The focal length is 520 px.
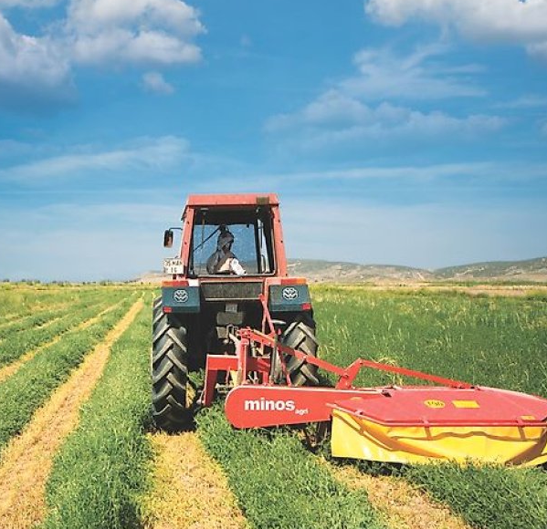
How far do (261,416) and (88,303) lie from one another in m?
28.9

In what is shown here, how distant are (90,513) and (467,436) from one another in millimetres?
2979

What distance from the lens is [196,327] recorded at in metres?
6.58

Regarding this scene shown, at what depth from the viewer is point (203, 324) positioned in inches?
258

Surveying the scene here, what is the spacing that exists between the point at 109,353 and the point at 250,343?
7183 millimetres

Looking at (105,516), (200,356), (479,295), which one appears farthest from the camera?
(479,295)

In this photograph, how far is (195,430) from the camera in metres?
5.97

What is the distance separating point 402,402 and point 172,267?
299 cm

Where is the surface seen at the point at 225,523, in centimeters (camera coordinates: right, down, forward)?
(-35, 190, 371)

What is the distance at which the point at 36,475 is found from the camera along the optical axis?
4723 mm

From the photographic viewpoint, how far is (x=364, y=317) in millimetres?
15554

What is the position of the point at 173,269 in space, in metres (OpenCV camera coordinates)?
(-1.16, 0.06, 6.02)

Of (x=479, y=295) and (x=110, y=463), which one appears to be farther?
(x=479, y=295)

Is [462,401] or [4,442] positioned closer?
[462,401]

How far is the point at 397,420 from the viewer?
167 inches

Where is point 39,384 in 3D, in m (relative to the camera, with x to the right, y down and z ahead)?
(-3.78, 1.95, 8.21)

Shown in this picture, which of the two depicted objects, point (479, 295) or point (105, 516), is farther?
point (479, 295)

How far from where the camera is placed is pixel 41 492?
170 inches

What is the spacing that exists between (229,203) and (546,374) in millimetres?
4468

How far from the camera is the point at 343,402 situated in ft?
14.8

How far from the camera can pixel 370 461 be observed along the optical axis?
4579 millimetres

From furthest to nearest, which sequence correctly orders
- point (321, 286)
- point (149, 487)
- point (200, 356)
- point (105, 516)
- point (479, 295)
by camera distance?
point (321, 286)
point (479, 295)
point (200, 356)
point (149, 487)
point (105, 516)

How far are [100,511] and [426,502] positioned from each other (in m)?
2.42
